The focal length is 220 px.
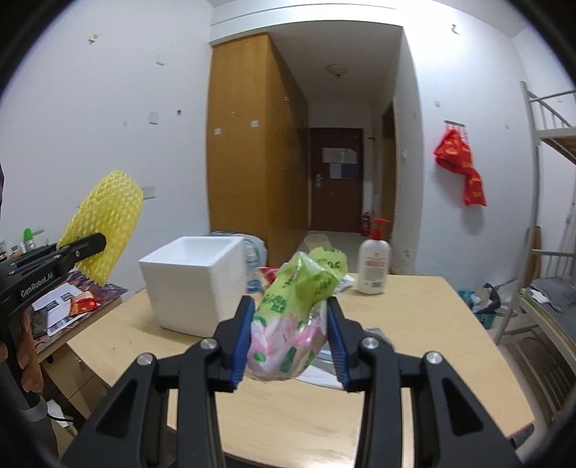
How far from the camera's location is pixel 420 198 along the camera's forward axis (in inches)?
58.48

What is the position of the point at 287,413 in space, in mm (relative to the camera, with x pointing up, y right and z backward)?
(-230, -1, -238)

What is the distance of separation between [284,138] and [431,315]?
230.6cm

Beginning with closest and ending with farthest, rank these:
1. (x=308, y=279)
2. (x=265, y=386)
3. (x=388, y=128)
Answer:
(x=308, y=279) → (x=265, y=386) → (x=388, y=128)

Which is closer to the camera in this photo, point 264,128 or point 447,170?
point 447,170

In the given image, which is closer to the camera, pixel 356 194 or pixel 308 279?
pixel 308 279

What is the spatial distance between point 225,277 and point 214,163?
1736 mm

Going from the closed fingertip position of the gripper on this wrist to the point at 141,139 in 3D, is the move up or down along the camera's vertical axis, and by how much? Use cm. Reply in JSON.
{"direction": "up", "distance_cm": 72.6}

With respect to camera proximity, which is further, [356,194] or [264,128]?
[356,194]

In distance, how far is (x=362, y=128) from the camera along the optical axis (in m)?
3.621

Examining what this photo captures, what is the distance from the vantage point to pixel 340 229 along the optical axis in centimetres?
427.0

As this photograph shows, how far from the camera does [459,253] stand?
1.449 m

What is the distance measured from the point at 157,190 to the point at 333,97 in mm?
3444

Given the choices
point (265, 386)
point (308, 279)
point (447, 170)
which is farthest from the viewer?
point (447, 170)

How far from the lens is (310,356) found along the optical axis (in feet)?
0.300

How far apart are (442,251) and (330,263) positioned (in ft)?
6.023

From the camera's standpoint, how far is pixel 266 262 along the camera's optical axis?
1953 millimetres

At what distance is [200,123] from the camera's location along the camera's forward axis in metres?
1.655

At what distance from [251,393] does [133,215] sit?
28.6 centimetres

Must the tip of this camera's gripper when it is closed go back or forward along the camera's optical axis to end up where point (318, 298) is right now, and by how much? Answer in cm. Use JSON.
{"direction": "back", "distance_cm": 1.8}

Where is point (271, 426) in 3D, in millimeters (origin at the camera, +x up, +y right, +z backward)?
(-237, -23, -216)

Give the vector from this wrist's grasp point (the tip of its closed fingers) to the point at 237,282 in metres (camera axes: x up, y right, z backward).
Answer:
(-0.043, -0.112, -0.333)

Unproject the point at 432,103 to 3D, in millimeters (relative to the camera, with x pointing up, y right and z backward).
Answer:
(1109, 1126, -1179)

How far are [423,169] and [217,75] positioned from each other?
6.621 feet

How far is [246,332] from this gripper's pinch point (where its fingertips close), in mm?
43

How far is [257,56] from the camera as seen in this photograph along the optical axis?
1.450 meters

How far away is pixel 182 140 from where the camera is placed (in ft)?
4.837
